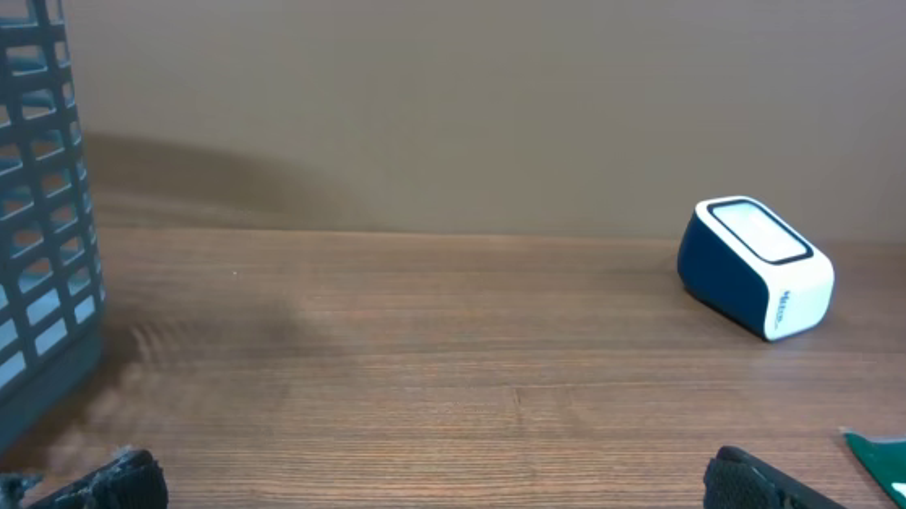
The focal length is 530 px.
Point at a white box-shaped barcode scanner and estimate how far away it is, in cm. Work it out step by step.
Location: (756, 273)
Edge pixels: (688, 225), (825, 309)
Apparent size = √((825 - 688)² + (309 - 225)²) = 161 px
True size ≈ 13.6 cm
Distance from the camera = focal length · true size / apparent size = 530 · 13.6 / 161 = 44.8 cm
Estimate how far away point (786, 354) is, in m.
0.435
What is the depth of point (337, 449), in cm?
32.5
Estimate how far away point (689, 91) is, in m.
0.551
